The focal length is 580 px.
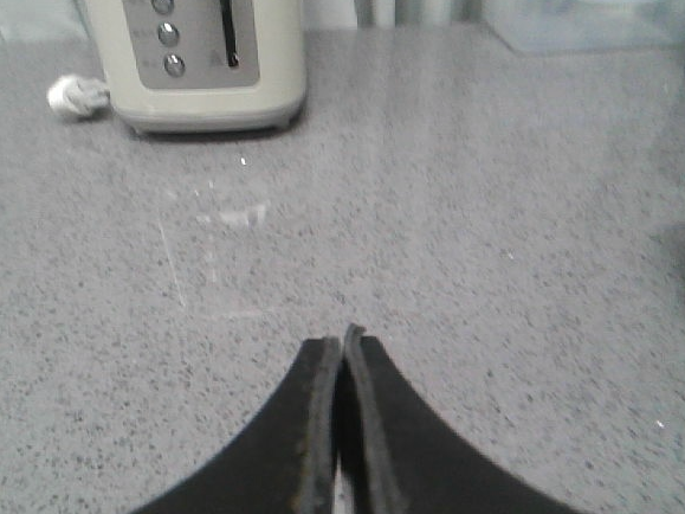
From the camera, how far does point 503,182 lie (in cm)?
40.2

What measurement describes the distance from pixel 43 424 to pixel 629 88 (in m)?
0.521

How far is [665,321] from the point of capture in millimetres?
299

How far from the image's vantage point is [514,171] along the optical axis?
1.361 feet

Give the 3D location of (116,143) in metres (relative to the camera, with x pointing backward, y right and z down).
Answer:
(-0.447, -0.174, -0.087)

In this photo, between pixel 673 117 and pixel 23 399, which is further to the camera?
pixel 673 117

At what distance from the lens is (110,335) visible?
0.293 meters

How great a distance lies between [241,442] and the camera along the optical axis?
0.261 feet

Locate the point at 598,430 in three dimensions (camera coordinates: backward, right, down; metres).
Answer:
(-0.250, 0.108, 0.073)

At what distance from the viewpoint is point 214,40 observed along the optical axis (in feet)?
1.283

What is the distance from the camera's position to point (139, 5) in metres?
0.373

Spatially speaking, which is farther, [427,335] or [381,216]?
[381,216]

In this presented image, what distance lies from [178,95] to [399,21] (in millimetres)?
355

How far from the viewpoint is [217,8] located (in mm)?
378

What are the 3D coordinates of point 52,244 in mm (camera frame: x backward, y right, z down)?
(-350, -174, -8)

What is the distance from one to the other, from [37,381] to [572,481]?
23.6 centimetres

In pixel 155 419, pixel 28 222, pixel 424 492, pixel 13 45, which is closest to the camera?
pixel 424 492

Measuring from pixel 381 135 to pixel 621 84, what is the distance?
24.2cm

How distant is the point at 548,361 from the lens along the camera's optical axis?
0.279 metres

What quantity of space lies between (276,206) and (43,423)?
0.185m

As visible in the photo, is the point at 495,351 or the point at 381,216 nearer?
the point at 495,351

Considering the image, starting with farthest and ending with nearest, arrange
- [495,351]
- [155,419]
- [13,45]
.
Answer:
[13,45] → [495,351] → [155,419]

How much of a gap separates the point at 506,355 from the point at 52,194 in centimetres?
31.0
